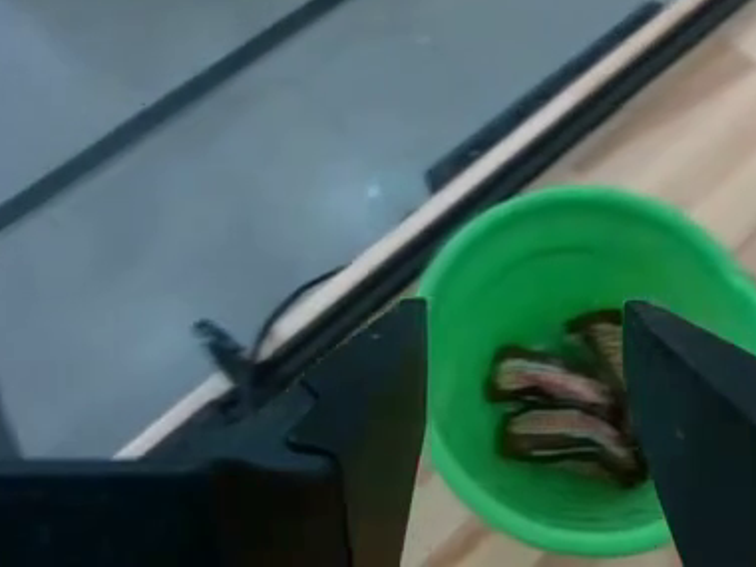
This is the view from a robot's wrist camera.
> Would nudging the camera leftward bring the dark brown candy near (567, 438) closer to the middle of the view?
No
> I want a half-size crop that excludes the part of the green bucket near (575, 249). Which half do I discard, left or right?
Right
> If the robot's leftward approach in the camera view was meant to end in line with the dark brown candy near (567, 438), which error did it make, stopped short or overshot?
Overshot
